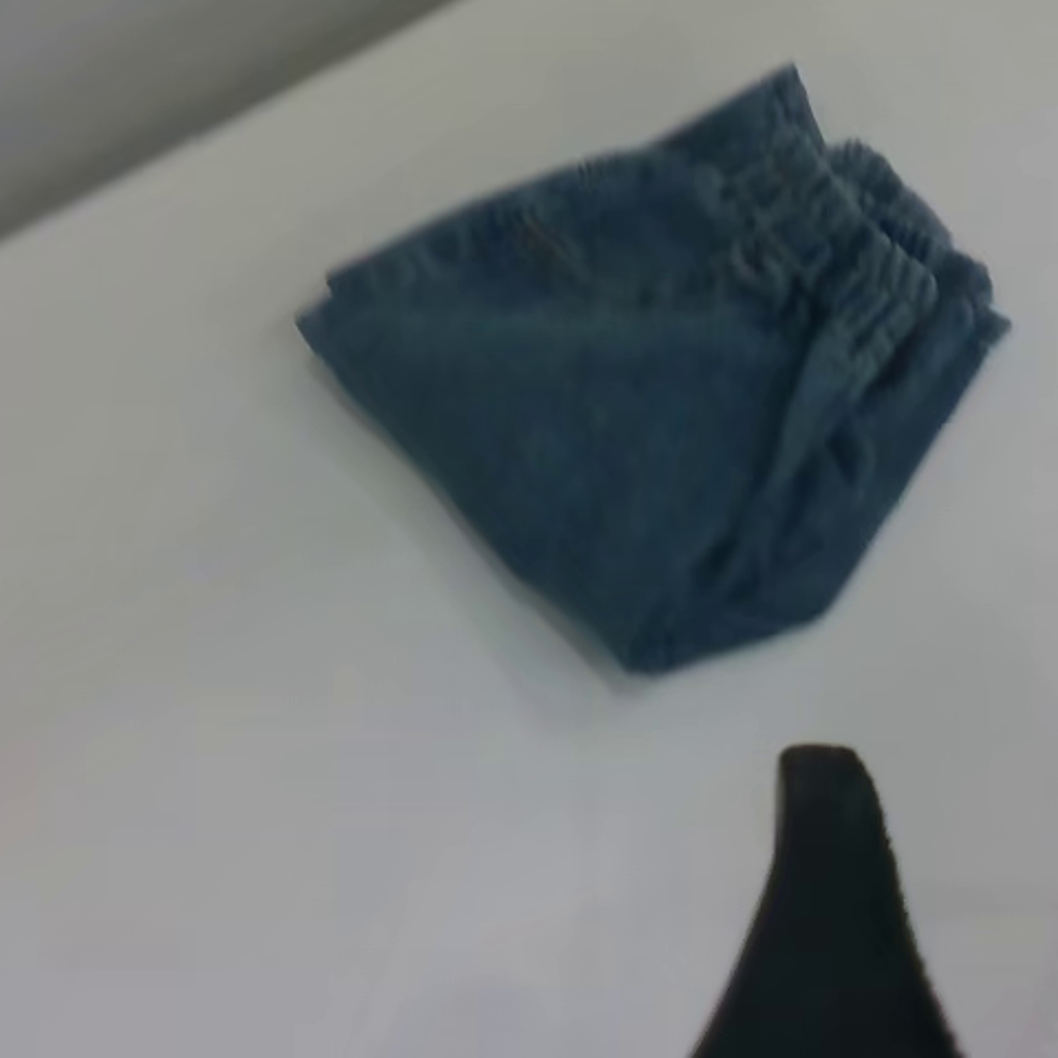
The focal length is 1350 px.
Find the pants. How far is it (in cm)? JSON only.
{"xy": [642, 417], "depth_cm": 56.9}
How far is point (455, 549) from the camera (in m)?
0.599
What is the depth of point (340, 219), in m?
0.659
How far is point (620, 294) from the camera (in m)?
0.595
